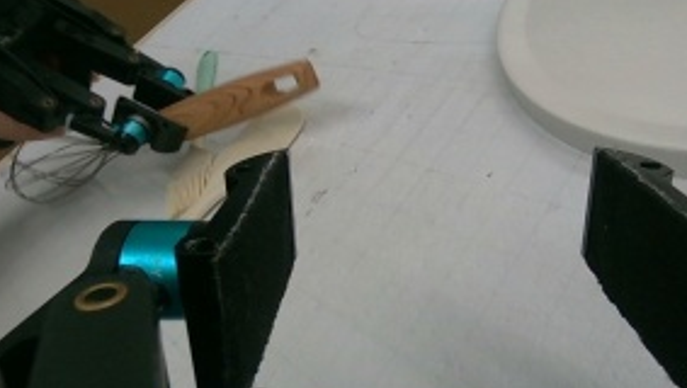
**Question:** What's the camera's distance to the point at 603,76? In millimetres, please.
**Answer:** Approximately 188 mm.

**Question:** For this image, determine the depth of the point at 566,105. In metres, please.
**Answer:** Somewhere near 0.19 m.

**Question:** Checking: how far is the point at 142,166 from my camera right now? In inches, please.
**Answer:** That's 15 in.

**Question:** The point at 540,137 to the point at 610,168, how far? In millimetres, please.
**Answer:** It comes to 115 mm.

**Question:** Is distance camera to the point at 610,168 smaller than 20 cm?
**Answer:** yep

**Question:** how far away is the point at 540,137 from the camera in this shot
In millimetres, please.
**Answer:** 202 mm.

